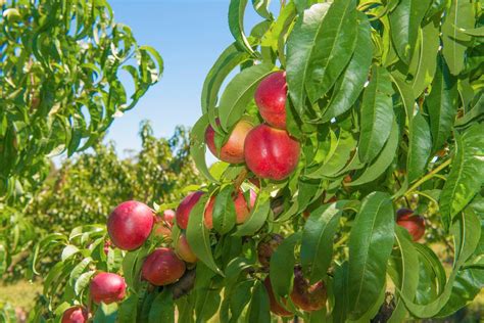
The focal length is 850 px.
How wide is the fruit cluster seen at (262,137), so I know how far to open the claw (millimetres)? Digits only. 116
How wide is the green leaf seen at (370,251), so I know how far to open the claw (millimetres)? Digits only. 44
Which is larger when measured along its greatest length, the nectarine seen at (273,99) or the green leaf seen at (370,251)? green leaf
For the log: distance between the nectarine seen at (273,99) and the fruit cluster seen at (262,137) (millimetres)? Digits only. 83
